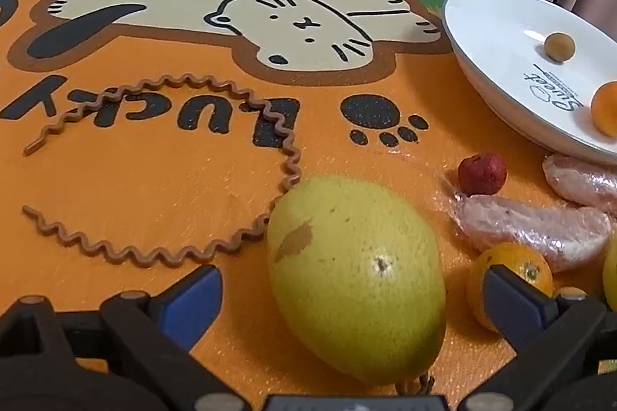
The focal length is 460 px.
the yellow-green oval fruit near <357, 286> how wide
5.8 cm
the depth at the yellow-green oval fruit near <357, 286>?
13.9 cm
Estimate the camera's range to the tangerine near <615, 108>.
29.6 cm
